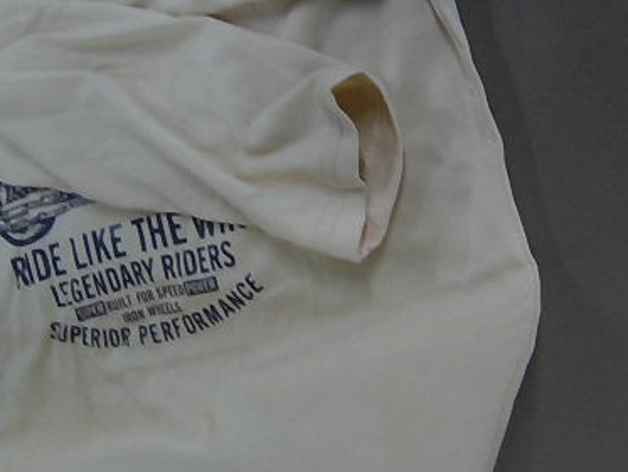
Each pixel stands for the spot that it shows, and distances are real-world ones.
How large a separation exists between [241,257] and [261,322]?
0.033 meters

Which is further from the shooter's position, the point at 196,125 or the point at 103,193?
the point at 103,193

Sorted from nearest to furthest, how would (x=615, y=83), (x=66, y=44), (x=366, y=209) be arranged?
(x=615, y=83), (x=366, y=209), (x=66, y=44)

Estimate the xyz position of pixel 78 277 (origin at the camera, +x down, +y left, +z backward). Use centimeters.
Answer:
(2.1, 11.9, -41.2)

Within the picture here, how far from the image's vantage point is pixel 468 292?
1.087ft

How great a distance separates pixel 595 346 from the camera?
31.4 cm

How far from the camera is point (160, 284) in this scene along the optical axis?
0.391m

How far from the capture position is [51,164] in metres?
0.410

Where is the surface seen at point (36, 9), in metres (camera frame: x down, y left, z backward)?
(-0.112, 0.136, -0.398)

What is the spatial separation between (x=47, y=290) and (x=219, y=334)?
0.102 m

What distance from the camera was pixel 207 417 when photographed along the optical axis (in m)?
0.384

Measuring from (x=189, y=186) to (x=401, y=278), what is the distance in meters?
0.112

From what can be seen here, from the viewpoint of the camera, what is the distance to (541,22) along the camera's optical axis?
30.3cm

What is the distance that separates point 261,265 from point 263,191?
0.035 meters

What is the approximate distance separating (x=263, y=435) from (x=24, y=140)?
19.4 cm

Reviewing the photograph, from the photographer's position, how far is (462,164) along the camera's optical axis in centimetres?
32.4

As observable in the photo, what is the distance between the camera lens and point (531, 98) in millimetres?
309

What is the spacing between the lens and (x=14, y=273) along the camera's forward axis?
432 millimetres

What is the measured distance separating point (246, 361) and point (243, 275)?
0.042 metres

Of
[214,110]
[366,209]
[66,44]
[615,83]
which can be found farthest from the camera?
[66,44]

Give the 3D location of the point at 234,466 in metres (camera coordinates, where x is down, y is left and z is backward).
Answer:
(0.108, 0.037, -0.374)

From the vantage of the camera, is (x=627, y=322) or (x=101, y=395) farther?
(x=101, y=395)
